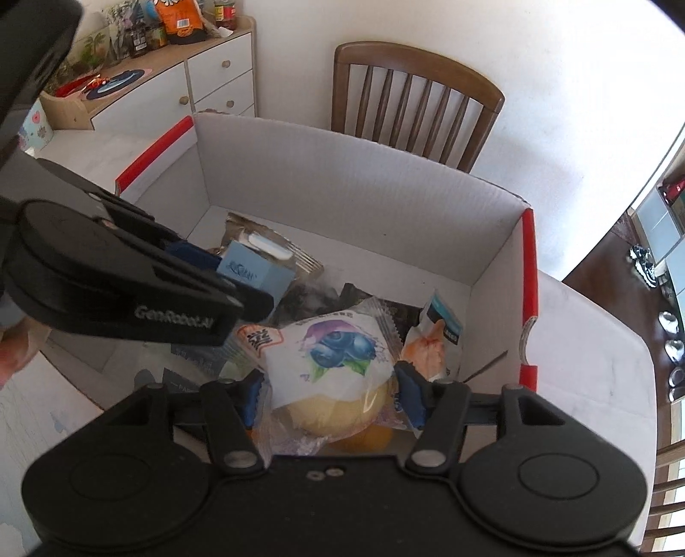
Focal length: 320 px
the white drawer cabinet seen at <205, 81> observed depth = 648 mm
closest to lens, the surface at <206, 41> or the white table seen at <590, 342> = the white table seen at <590, 342>
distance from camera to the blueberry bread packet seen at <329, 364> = 118 mm
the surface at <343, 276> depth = 274 mm
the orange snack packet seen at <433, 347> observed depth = 214 mm
